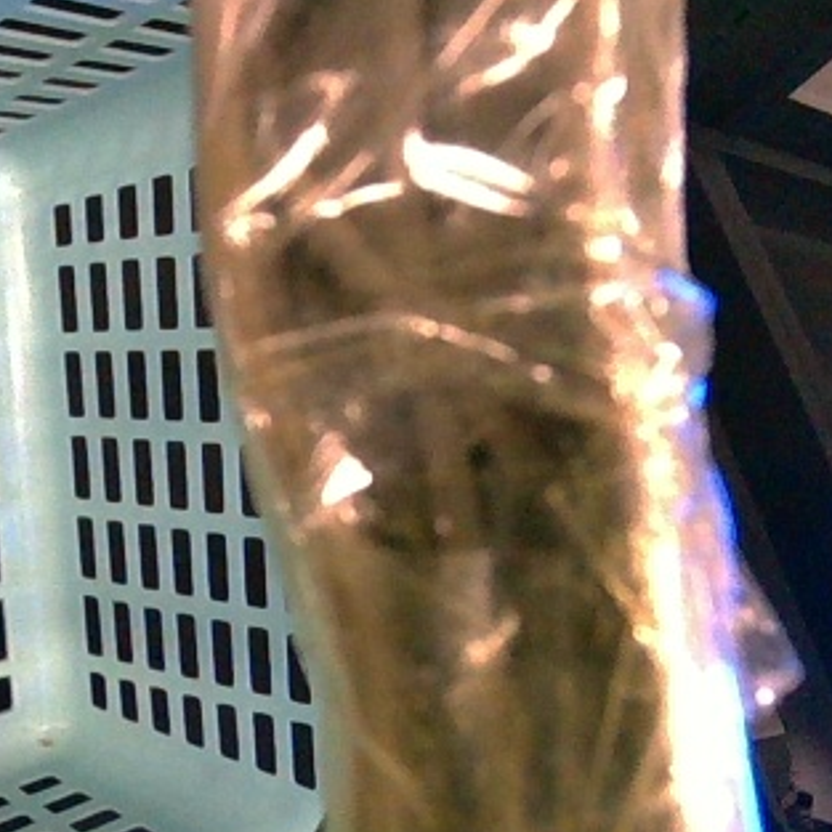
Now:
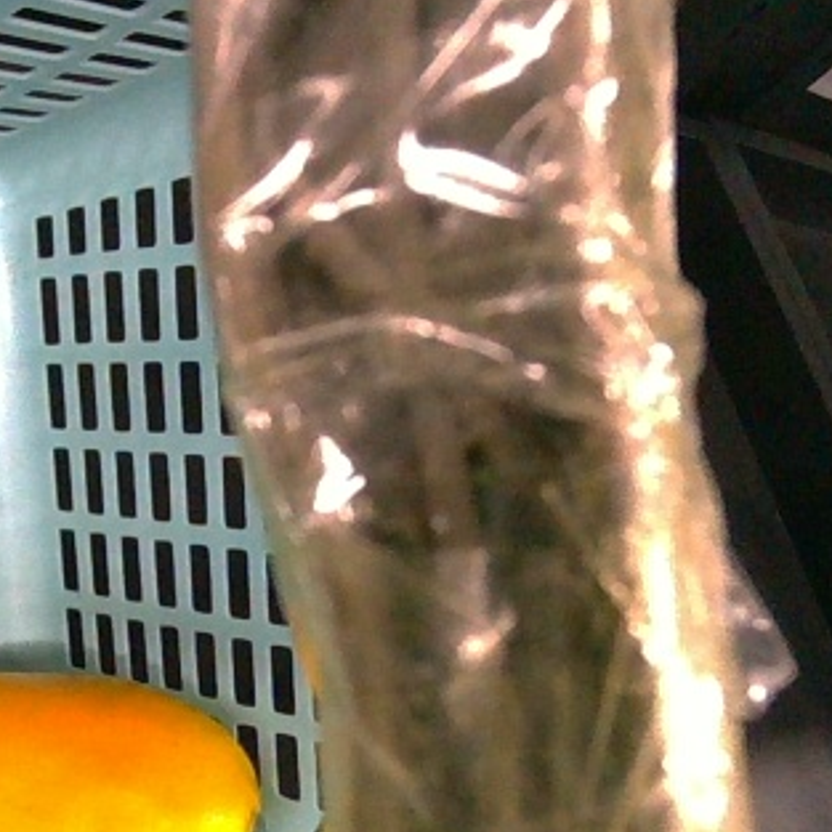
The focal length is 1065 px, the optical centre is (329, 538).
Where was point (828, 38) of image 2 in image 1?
[809, 46]
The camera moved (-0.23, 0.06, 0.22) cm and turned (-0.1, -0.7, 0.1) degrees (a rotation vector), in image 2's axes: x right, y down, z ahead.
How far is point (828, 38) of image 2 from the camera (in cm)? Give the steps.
Same point in image 1: (809, 46)
Lens distortion: small
Corrected for the turn = (809, 46) rotated by (0.1, 0.7, -0.1) degrees = (824, 40)
Parallax in x = 824 - 828 = -4 px, too small to triangulate
Estimated depth ≈ 87.2 cm
